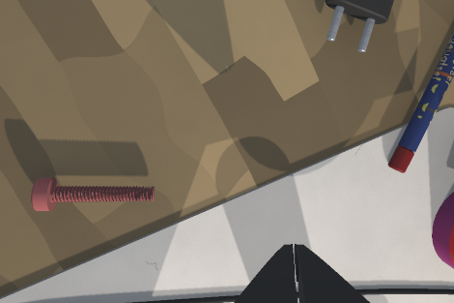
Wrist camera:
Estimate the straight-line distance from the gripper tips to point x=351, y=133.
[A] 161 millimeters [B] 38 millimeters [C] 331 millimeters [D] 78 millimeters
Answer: [D]
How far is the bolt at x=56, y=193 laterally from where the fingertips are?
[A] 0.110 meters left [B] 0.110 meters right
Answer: [A]
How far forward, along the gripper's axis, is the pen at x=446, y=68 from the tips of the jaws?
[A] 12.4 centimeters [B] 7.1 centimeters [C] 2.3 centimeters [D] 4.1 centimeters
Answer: [B]
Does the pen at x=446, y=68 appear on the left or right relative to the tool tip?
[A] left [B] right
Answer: [B]
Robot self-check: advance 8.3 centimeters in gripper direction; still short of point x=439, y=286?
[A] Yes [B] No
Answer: [B]
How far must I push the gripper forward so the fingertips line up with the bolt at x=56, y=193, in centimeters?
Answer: 0.8 centimeters
